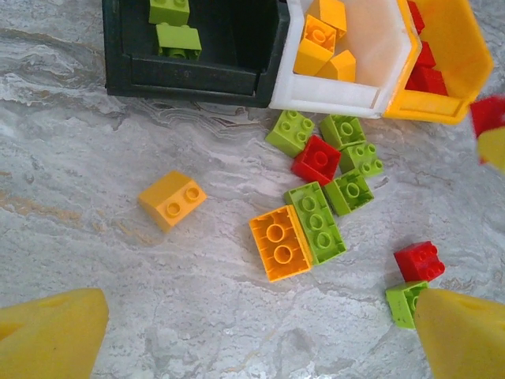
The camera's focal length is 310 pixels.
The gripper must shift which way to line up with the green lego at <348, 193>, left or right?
The green lego at <348, 193>? right.

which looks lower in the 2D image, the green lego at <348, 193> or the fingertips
The fingertips are lower in the 2D image.

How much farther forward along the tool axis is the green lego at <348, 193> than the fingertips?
Estimated 16.9cm.

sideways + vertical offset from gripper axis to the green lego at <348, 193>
The alignment correction needed for the green lego at <348, 193> in gripper coordinates is 7.5cm to the right and 4.5cm down.

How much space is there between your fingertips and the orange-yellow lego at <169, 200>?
Close to 12.1cm.

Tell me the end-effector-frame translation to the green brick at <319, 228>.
You'd move 4.9cm to the right, 6.6cm down and 14.7cm forward.

